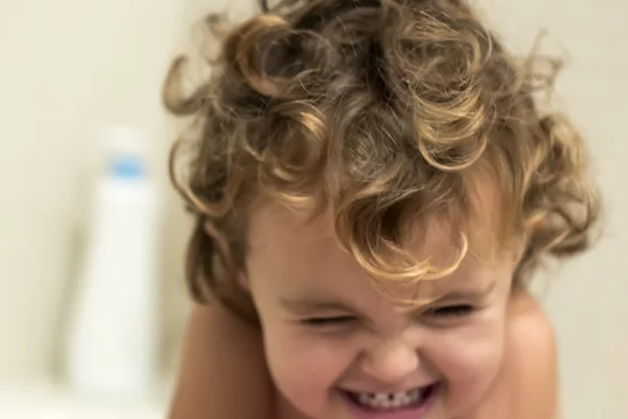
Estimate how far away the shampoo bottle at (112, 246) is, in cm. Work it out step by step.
Opposite edges: (110, 128), (110, 396)
Actual size ≈ 33.6 cm
Size in the image = 396 - 128 = 268 px
Focal length ≈ 1000 px
Depth = focal length * actual size / size in the image = 1000 * 33.6 / 268 = 125.4 cm
